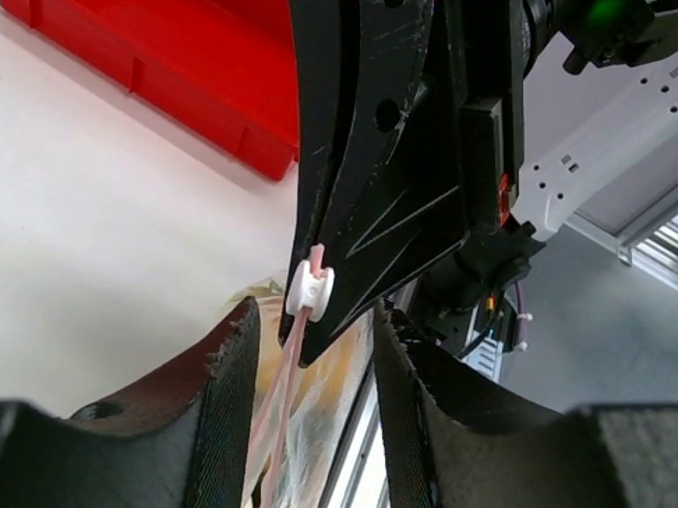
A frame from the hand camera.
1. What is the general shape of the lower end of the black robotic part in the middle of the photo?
Tapered to a point
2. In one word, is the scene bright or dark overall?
Bright
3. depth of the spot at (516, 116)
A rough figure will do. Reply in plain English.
About 19 centimetres from the camera.
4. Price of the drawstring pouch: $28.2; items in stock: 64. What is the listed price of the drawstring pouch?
The drawstring pouch is priced at $28.2.
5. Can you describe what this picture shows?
A close-up from a gripper's camera shows a small white toggle on a pinkish cord in front of a black robotic part, with a clear plastic bag below and a red bin on a white surface behind.
